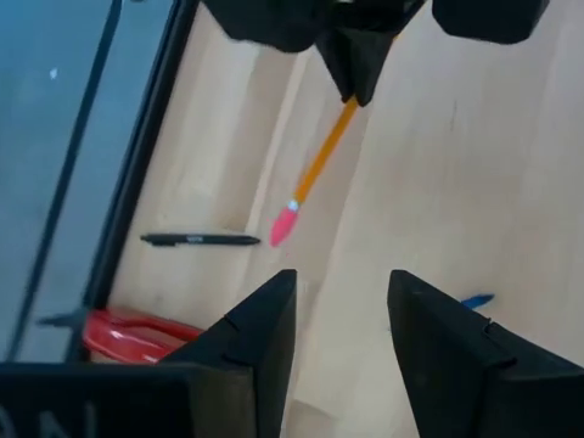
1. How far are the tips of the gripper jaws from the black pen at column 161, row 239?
14.3 in
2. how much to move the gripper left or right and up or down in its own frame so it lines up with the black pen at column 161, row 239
left 6.8 in, down 4.3 in
